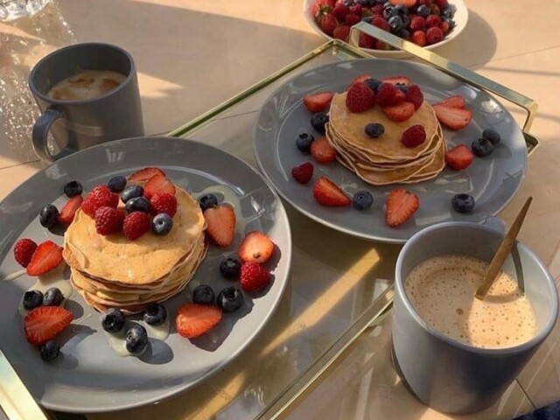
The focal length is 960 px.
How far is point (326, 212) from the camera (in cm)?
81.4
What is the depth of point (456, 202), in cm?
81.6
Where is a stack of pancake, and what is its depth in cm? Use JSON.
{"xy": [135, 261], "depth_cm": 73.4}
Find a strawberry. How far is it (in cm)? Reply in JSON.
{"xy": [45, 324], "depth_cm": 71.0}
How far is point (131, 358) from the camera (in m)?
0.71
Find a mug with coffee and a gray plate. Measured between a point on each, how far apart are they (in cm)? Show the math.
Mug with coffee: pixel (85, 98), depth ≈ 90.2 cm
Gray plate: pixel (430, 192), depth ≈ 84.2 cm
Gap across the image ≈ 32.5 cm
Depth gap = 90.2 − 84.2 = 6.0 cm
Straight-line distance = √(gap across the image² + depth gap²) = √(32.5² + 6.0²) = 33.0 cm
